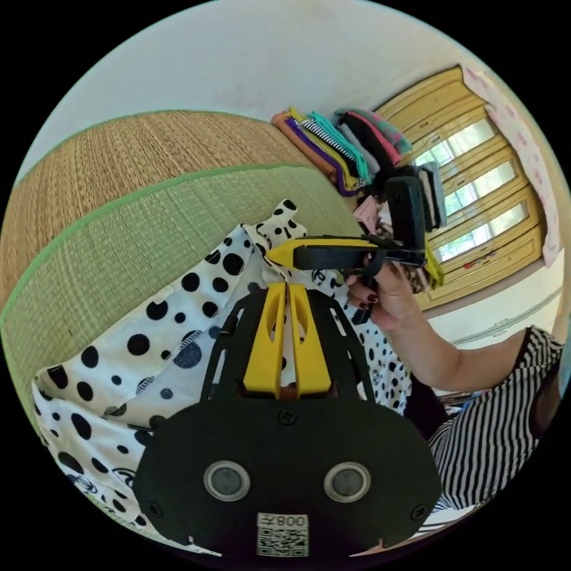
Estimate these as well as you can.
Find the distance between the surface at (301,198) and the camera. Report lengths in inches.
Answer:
15.1
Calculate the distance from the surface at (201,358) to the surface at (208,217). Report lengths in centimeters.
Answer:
18.4
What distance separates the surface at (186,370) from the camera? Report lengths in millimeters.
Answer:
137
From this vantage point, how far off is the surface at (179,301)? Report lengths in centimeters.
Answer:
15.0
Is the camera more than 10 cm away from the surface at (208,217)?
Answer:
Yes.
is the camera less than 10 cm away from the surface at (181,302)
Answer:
No.
